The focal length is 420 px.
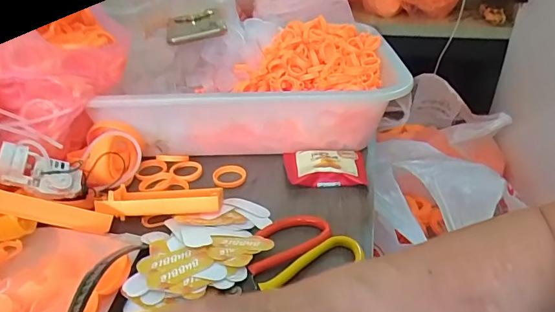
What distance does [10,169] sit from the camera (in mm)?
362

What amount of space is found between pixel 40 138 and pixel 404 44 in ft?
2.55

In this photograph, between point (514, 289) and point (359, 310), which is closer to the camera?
point (359, 310)

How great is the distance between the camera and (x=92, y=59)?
415mm

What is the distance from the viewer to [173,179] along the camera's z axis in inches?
17.20

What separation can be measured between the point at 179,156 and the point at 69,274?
0.613 feet

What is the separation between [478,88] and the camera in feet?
3.12

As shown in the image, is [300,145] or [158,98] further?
[300,145]

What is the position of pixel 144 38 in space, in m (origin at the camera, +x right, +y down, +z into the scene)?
(-0.171, -0.151, 0.536)

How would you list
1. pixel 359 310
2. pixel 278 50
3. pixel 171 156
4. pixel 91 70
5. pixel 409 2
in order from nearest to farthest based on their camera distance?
1. pixel 359 310
2. pixel 91 70
3. pixel 171 156
4. pixel 278 50
5. pixel 409 2

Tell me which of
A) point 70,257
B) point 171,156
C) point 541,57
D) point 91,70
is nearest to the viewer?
point 70,257

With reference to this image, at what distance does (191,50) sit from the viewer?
0.56 m

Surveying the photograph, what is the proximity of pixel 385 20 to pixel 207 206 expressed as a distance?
77.9 centimetres

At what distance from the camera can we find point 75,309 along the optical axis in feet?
0.77

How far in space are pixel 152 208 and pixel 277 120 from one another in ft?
0.50

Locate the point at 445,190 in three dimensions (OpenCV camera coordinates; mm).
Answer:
(217, 45, 540)

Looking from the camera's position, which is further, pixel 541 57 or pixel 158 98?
pixel 541 57

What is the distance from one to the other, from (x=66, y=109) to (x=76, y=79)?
0.098 feet

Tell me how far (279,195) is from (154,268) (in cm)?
15.0

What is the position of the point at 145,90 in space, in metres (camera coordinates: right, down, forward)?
(-0.175, -0.087, 0.551)

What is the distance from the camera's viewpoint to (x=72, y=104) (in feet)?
1.33

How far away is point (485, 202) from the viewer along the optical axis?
0.53m

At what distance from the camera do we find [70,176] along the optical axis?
38.4 cm
